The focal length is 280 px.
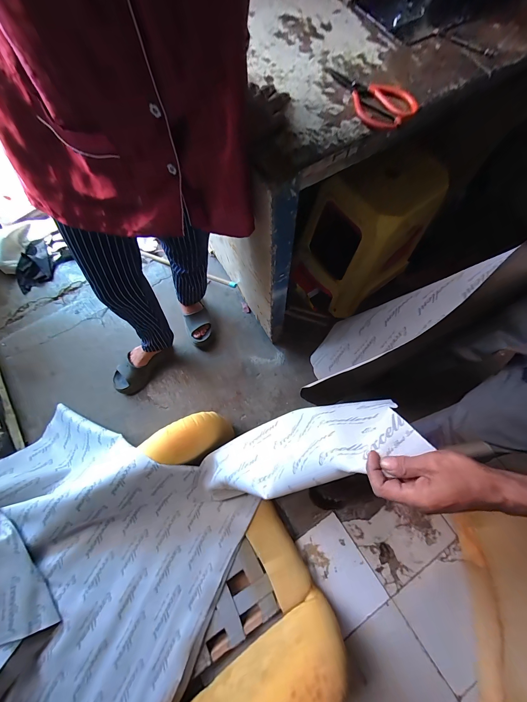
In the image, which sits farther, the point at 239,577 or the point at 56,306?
the point at 56,306

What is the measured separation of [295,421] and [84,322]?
946mm

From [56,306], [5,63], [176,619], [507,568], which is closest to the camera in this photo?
[5,63]

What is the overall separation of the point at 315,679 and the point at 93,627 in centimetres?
57.0

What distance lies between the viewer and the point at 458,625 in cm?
83.4

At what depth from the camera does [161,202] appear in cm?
45.1

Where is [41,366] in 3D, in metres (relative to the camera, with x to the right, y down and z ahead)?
(-0.851, 0.060, 1.069)

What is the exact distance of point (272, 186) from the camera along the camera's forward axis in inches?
17.10

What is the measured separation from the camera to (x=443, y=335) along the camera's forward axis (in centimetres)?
55.7

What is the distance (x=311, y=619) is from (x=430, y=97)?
1.194 meters

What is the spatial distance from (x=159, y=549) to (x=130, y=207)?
90.2 centimetres

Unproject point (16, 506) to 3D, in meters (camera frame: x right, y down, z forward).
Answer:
(-0.672, 0.423, 0.759)

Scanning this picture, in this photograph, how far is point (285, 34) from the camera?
0.557 m

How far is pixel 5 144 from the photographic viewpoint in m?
0.401

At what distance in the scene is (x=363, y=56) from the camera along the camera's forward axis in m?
0.530

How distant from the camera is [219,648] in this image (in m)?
0.769

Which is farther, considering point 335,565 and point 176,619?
point 335,565

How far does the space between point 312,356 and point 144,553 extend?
799 mm

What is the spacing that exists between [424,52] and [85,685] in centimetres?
159.4

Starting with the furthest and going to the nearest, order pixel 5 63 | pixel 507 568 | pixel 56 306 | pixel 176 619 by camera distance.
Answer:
pixel 56 306
pixel 507 568
pixel 176 619
pixel 5 63

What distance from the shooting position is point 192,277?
0.844m

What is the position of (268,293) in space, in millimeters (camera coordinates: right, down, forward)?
(13, -152, 744)

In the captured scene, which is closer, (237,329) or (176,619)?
(176,619)
